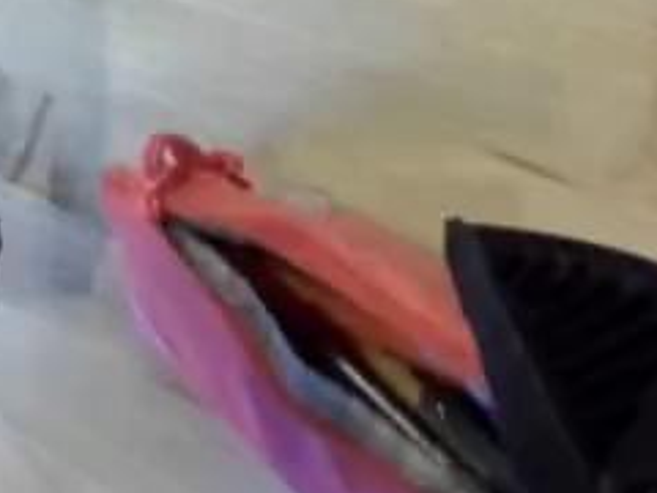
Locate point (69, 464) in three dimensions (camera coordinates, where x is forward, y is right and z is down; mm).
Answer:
(417, -108, 90)

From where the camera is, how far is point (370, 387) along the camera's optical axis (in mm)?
306

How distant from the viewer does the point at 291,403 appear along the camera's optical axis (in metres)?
0.30

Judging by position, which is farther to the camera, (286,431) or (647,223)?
(647,223)

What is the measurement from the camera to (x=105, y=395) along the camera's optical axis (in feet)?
1.37

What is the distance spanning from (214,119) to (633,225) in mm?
172

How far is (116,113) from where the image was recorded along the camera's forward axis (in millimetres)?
442

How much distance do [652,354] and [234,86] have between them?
30.8 centimetres

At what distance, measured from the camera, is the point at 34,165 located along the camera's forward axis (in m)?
0.45

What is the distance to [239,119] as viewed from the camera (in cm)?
42.2

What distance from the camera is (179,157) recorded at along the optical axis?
1.045 ft

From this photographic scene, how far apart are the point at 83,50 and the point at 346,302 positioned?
218 millimetres

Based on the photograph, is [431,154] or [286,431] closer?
[286,431]

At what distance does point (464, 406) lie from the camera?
0.30m

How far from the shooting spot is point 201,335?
33.5cm

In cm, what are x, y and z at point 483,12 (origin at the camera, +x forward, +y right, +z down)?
(39.9, 6.1, -9.3)

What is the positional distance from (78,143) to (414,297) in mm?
212

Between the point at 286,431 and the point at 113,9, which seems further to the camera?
the point at 113,9

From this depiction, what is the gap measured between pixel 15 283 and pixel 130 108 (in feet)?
0.31

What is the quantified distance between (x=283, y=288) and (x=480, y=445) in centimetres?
7.3

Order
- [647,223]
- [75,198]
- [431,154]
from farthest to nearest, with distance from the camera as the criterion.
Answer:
[75,198]
[431,154]
[647,223]

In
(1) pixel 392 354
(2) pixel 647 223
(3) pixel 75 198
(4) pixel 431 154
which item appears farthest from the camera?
(3) pixel 75 198

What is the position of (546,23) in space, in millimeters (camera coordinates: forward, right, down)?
(390, 83, -86)
